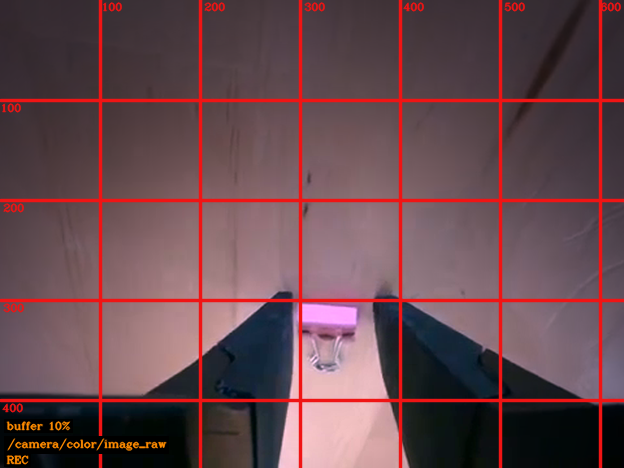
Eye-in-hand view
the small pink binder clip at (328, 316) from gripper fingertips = 0.2 centimetres
